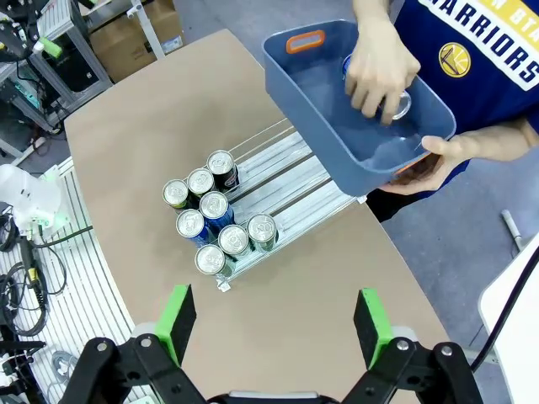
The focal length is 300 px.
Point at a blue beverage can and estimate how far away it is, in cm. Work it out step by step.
Position in the image: (216, 208)
Endpoints: (205, 217), (228, 203)
Apparent span = √((228 − 205)² + (217 − 203)²) = 27 px
True span ≈ 4.9 cm
Depth = focal length × true span / apparent span = 300 × 4.9 / 27 = 54.4 cm
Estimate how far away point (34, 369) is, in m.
0.689
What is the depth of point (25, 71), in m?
1.385
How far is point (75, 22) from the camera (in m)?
1.248
